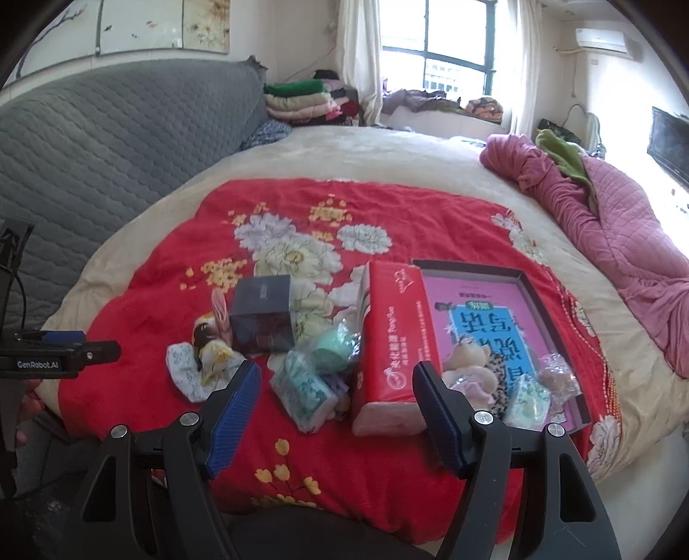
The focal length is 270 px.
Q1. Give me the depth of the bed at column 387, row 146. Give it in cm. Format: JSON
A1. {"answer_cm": 114.8}

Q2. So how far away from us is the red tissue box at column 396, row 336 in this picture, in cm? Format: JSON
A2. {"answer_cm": 23.8}

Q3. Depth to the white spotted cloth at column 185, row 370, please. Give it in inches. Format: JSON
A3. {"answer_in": 10.2}

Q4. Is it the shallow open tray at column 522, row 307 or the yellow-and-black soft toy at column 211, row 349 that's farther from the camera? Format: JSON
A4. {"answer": "shallow open tray"}

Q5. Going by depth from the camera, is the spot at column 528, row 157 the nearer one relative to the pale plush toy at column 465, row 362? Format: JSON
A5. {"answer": false}

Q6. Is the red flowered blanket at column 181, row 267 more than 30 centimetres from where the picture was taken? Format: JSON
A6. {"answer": true}

